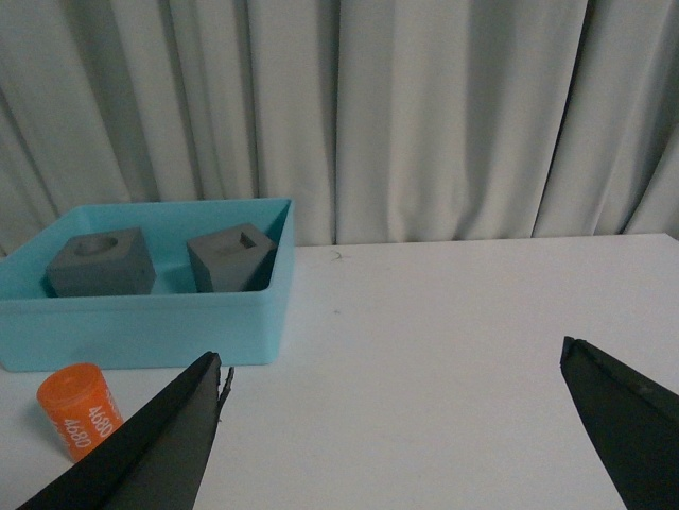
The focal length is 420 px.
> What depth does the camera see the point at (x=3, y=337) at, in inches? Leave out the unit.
17.0
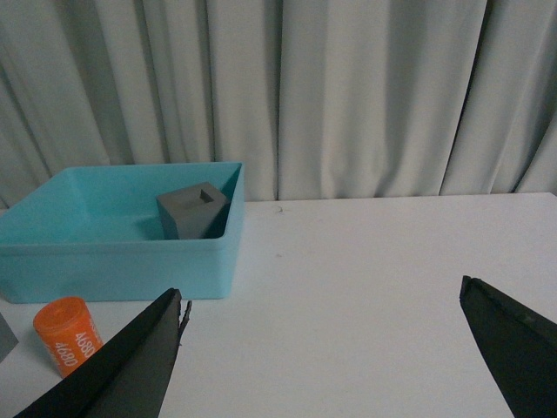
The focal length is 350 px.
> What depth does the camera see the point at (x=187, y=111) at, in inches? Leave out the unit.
22.7
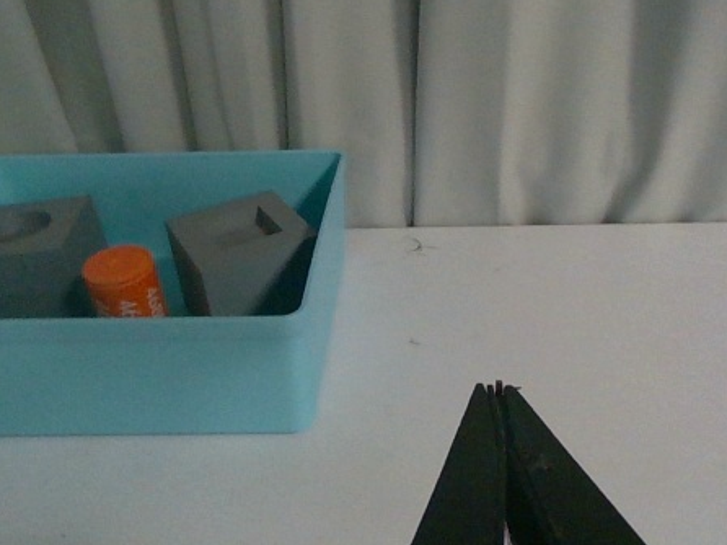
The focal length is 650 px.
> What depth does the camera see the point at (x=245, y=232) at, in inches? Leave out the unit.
19.9
